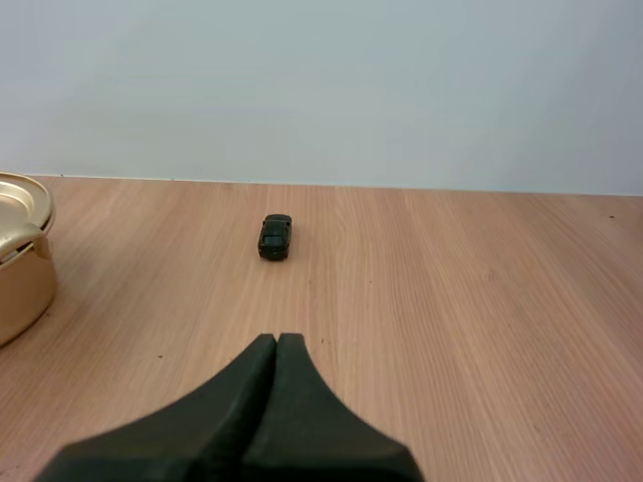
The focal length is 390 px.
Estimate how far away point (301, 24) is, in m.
0.382
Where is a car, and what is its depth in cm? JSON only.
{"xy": [273, 235], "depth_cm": 35.9}
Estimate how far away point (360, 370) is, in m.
0.264
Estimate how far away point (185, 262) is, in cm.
35.2
